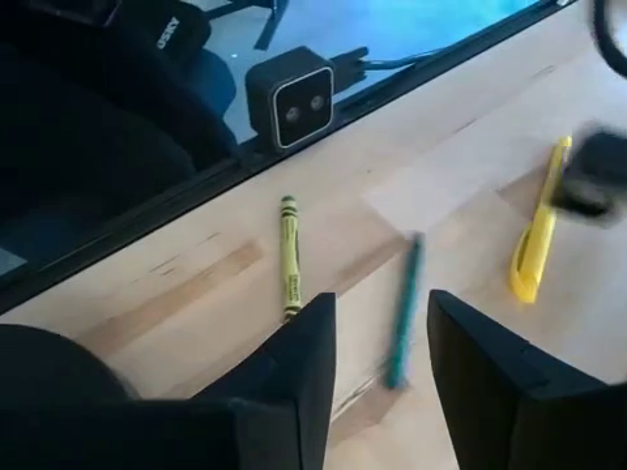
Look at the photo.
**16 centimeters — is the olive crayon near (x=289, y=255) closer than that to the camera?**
no

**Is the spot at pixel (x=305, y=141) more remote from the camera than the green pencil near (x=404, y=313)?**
yes

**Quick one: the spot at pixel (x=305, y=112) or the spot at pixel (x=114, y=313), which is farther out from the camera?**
spot at pixel (x=305, y=112)

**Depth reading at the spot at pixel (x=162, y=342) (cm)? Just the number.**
20.2

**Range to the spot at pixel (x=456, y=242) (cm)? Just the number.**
23.1

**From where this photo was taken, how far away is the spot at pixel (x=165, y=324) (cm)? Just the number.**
20.7

